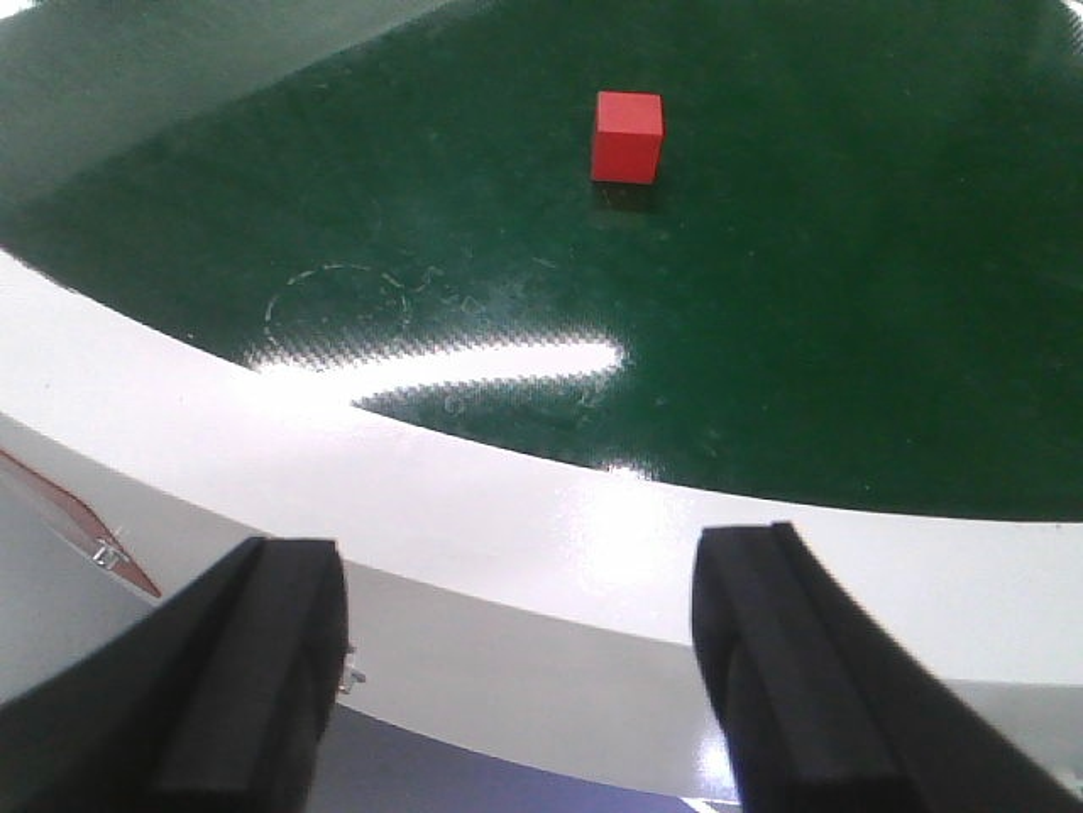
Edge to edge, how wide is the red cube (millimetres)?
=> Maybe 36 mm.
